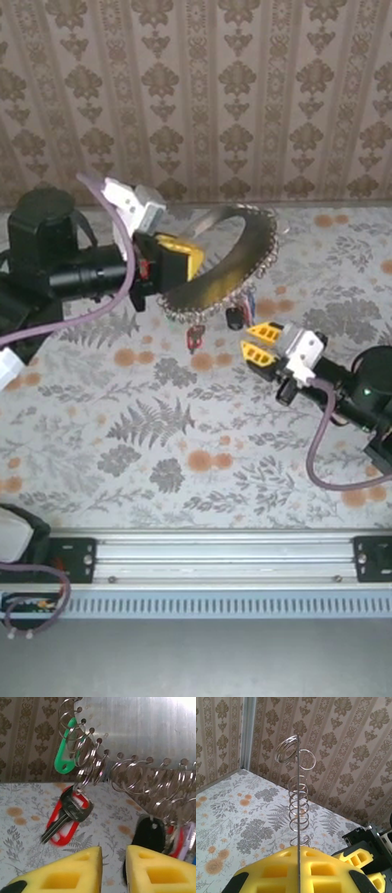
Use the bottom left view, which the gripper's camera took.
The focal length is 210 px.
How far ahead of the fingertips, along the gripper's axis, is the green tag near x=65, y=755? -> 7.9 cm.
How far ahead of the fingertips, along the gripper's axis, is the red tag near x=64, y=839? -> 4.1 cm.
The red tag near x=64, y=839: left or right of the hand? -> Left.
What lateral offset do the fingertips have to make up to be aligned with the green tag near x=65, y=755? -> Left by 3.4 cm.
